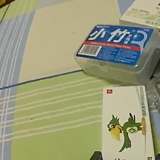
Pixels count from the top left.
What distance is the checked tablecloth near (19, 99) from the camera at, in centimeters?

24.9 centimeters

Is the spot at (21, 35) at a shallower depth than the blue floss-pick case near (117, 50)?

No

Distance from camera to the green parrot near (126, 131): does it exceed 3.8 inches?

Yes

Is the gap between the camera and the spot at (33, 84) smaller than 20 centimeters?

No

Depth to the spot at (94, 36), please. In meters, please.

0.236 meters

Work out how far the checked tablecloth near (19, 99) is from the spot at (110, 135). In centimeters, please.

13.5 centimeters

